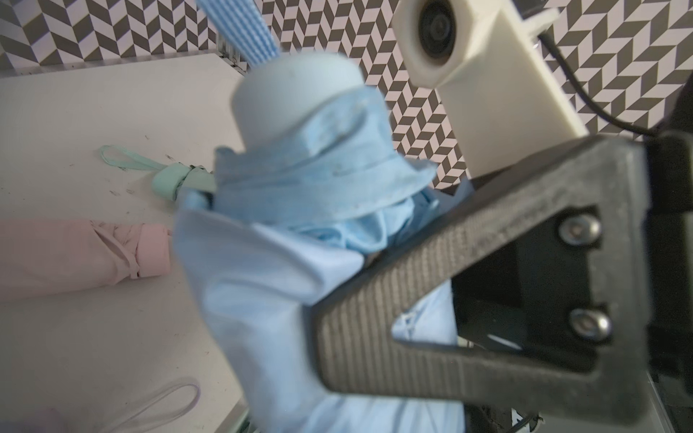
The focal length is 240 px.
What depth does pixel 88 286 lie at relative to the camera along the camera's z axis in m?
0.222

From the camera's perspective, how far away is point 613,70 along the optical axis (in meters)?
0.376

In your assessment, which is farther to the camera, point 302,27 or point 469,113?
point 302,27

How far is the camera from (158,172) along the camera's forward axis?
1.036 feet

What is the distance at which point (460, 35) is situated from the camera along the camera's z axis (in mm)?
80

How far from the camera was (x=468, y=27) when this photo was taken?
7.7 cm

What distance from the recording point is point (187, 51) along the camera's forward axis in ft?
1.633

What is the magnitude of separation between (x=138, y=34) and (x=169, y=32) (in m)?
0.055

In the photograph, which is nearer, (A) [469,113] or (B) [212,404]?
(A) [469,113]

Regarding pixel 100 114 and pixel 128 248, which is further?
pixel 100 114

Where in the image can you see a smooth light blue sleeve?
(255, 299)

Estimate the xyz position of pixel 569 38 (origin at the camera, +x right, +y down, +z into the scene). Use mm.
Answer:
(311, -284, 375)

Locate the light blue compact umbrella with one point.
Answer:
(295, 108)

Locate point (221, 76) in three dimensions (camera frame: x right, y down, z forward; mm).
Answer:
(-285, -287, 474)

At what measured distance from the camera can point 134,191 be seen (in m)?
0.291

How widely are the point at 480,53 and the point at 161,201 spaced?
0.365 metres

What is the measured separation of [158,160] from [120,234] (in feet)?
0.464

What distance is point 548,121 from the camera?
80mm

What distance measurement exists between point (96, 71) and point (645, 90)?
0.832m
